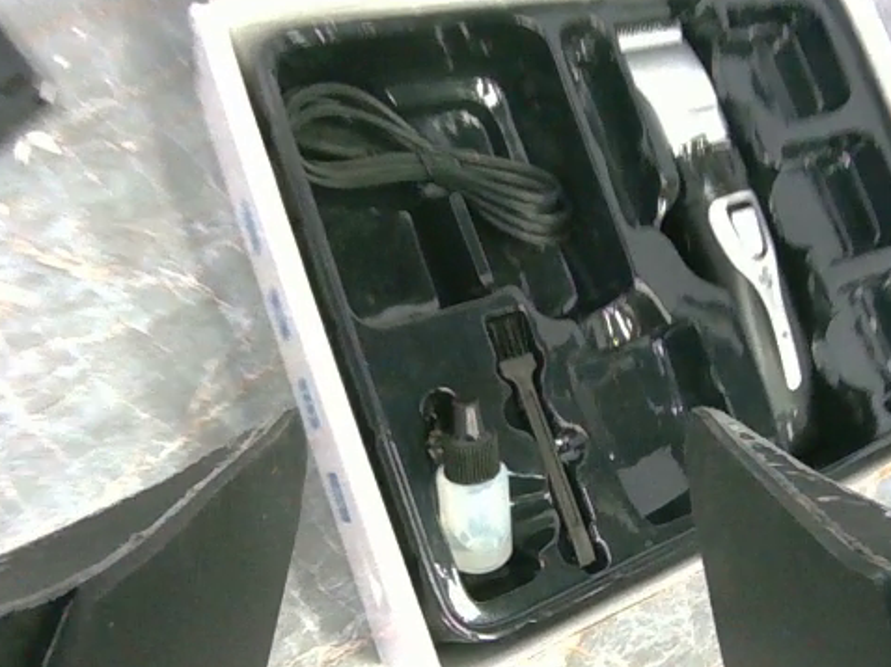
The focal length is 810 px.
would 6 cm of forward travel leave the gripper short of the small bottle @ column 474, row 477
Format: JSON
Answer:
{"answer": false}
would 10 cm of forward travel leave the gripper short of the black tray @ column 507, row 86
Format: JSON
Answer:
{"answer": true}
